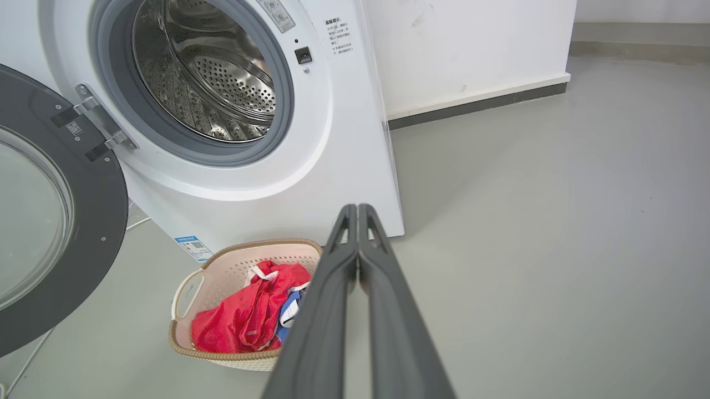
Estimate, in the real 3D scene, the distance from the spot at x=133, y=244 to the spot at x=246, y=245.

72.2 cm

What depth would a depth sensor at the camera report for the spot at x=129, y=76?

50.0 cm

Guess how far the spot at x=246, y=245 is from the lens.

63.2 cm

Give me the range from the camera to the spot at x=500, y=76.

97.4 cm

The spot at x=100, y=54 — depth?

43.4 cm

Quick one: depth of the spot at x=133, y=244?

103.6 cm

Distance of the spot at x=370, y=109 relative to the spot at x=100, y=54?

45.5 cm

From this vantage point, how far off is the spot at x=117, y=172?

52.5 cm

